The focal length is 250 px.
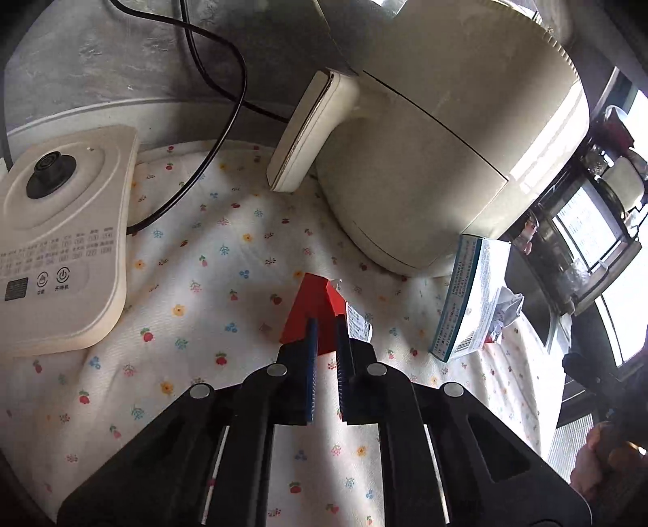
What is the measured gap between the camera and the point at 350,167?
0.672 ft

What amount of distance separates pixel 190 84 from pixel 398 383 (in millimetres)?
308

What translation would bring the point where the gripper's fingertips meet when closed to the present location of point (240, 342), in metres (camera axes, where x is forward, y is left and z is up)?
(0.006, 0.049, -0.014)

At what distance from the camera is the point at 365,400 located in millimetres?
71

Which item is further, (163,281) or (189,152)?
(189,152)

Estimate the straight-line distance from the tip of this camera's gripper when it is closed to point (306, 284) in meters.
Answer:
0.03

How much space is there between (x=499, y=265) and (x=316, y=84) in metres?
0.20

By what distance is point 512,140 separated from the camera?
0.12m

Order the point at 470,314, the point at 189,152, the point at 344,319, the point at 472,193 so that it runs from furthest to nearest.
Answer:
the point at 189,152 > the point at 470,314 > the point at 472,193 > the point at 344,319

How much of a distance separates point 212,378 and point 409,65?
244 millimetres

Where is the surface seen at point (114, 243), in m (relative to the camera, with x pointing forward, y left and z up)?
(0.108, 0.123, 0.009)

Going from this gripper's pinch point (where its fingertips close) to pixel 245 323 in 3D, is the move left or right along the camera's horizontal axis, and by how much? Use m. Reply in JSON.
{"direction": "left", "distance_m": 0.048}

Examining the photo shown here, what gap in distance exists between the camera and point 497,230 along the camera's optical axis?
0.19 m

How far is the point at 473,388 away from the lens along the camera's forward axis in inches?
7.18

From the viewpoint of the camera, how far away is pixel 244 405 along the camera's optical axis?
0.06 meters

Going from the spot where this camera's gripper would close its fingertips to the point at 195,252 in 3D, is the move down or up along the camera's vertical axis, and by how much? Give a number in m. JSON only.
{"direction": "up", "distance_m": 0.040}

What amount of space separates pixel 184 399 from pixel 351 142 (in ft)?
0.70

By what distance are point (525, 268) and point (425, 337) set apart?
1.778 feet

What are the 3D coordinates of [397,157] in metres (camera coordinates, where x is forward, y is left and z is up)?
(0.167, -0.054, 0.075)

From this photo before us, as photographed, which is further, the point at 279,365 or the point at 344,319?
the point at 344,319

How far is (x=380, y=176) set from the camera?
0.18m

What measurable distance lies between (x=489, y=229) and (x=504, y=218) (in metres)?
0.02

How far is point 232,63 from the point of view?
0.635 feet

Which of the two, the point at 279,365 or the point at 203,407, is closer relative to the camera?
the point at 203,407

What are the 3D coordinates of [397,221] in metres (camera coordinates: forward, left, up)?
(0.186, -0.058, 0.030)

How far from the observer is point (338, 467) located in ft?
0.34

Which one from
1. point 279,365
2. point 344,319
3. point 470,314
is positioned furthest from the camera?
point 470,314
